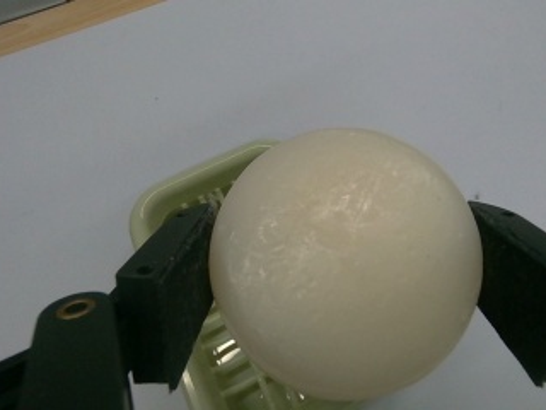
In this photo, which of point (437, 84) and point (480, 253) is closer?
point (480, 253)

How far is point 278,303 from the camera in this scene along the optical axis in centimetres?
7.5

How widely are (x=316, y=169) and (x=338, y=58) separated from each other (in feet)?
0.605

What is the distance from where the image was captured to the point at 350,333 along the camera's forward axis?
72 mm

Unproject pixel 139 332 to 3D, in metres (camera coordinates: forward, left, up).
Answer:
(0.070, 0.025, -0.023)

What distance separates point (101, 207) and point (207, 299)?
0.148 metres

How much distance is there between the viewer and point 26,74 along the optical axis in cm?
26.1

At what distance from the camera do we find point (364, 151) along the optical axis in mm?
83

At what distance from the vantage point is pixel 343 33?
9.81 inches

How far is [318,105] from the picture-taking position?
22.6cm

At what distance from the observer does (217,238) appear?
85mm

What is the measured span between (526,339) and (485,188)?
0.139 meters

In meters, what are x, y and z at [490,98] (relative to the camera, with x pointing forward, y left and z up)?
(0.215, -0.133, 0.065)

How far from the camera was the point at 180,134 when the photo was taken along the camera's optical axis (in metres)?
0.227

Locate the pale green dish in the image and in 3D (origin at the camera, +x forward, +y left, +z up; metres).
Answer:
(164, 199), at (0.175, 0.049, 0.003)

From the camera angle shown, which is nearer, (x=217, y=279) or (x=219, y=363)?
(x=217, y=279)

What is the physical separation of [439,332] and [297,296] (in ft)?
0.099

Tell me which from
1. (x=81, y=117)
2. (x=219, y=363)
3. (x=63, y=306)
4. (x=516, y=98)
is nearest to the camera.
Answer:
(x=63, y=306)
